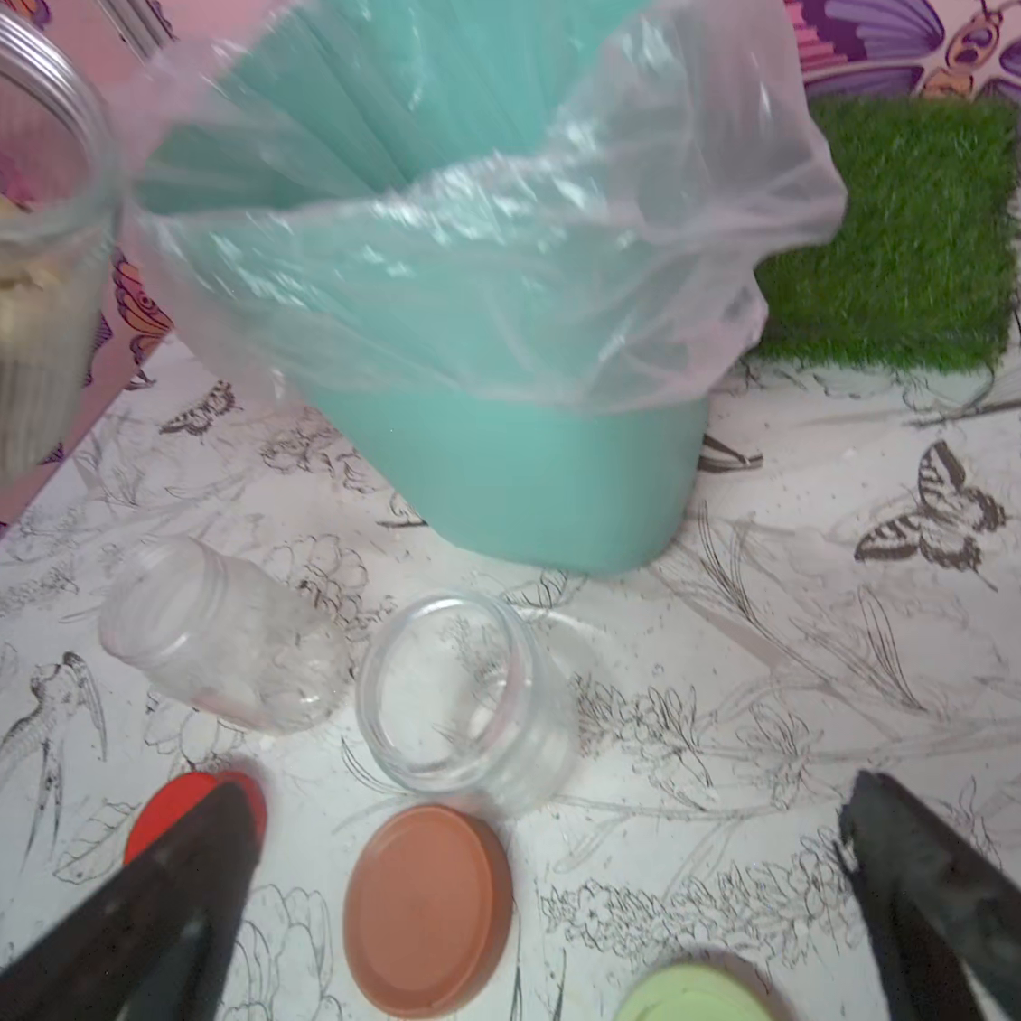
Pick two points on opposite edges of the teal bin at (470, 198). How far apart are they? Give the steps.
Real size ≈ 26.9 cm
Opposite edges: (252, 40), (748, 345)
Size in pixels = √((748 − 252)² + (345 − 40)²) = 582 px
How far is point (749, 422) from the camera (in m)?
0.41
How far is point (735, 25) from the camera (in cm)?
17.6
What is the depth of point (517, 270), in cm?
16.8
